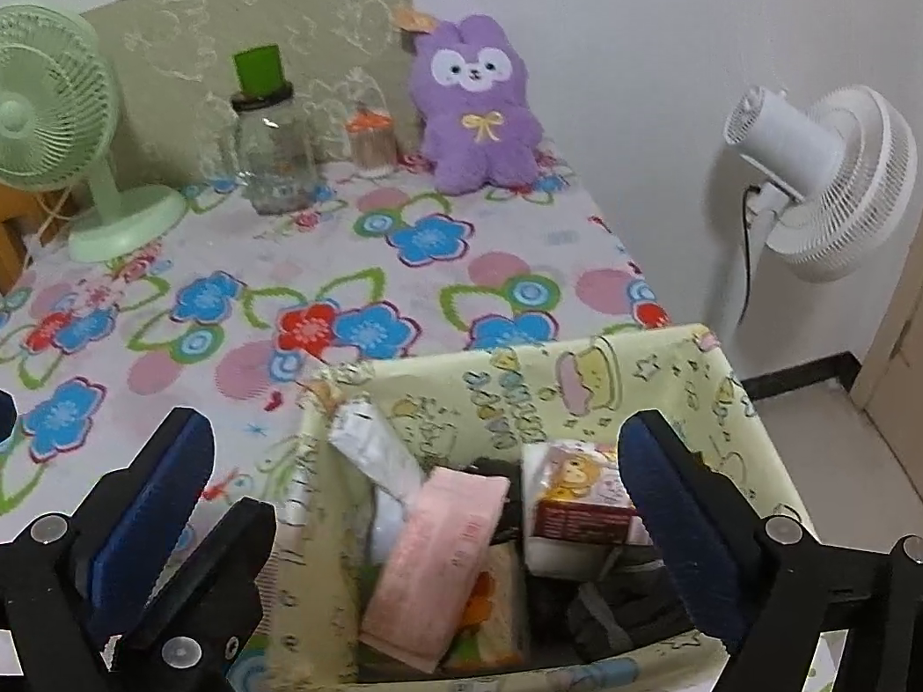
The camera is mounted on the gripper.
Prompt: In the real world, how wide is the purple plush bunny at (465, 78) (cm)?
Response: 11.9 centimetres

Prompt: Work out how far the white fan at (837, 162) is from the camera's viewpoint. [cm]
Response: 53.6 centimetres

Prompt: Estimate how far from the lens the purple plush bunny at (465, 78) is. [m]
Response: 0.580 metres

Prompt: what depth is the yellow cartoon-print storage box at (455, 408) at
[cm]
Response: 25.6 centimetres

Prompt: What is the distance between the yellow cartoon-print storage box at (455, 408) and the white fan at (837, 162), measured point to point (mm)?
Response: 631 millimetres

